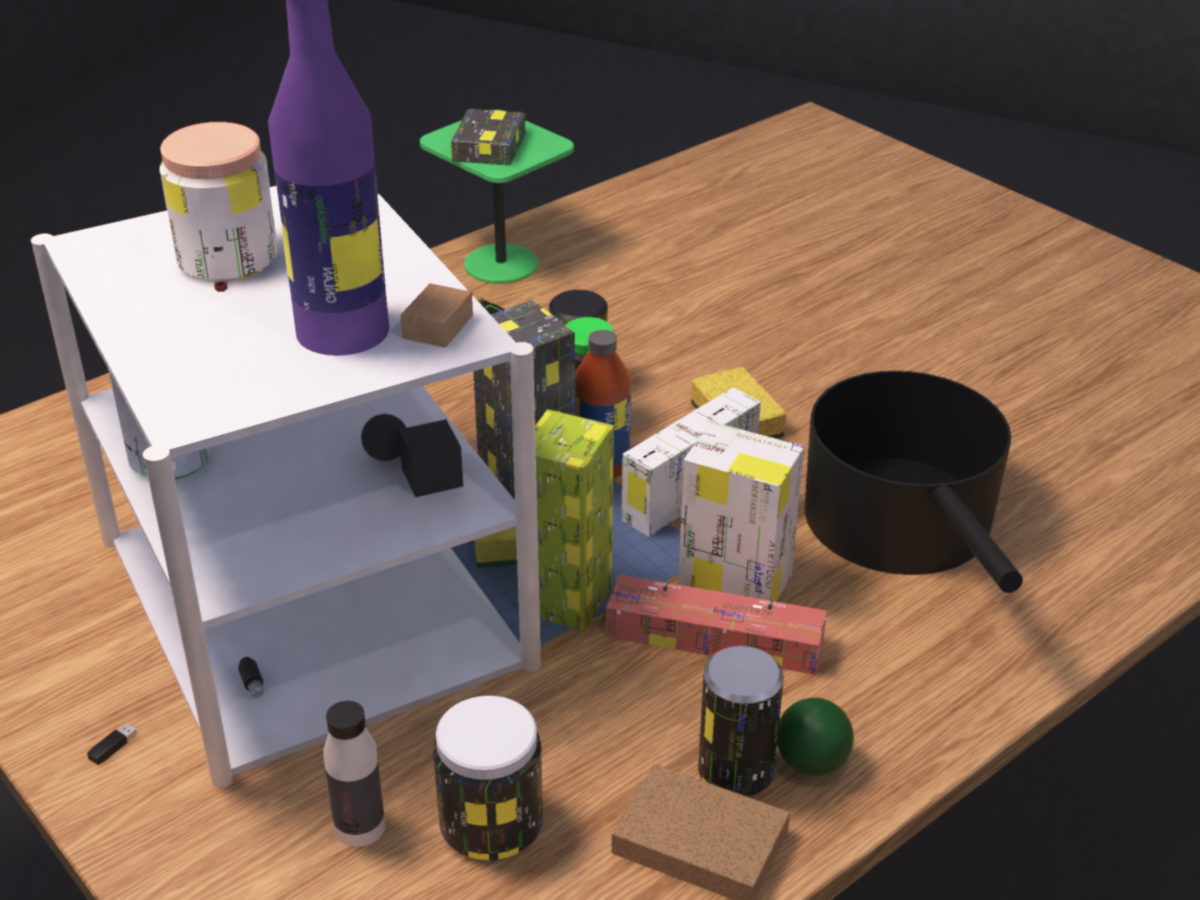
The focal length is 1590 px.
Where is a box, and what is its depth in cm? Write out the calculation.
Location: (714, 622)
Opposite edges: (607, 604), (822, 643)
Size in the image = sqrt((822 - 607)^2 + (643 - 604)^2) = 219 px
Physical size: about 20.3 cm
Depth = focal length * physical size / size in the image = 1590 * 20.3 / 219 = 147.4 cm
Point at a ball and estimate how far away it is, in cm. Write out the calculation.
Location: (382, 437)
Opposite edges: (376, 459), (388, 414)
Size in the image = sqrt((388 - 376)^2 + (459 - 414)^2) = 47 px
Physical size: about 4.2 cm
Depth = focal length * physical size / size in the image = 1590 * 4.2 / 47 = 142.1 cm
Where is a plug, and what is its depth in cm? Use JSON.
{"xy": [251, 676], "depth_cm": 143.4}
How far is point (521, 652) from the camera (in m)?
1.469
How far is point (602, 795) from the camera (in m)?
1.357
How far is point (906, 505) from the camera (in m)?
1.535
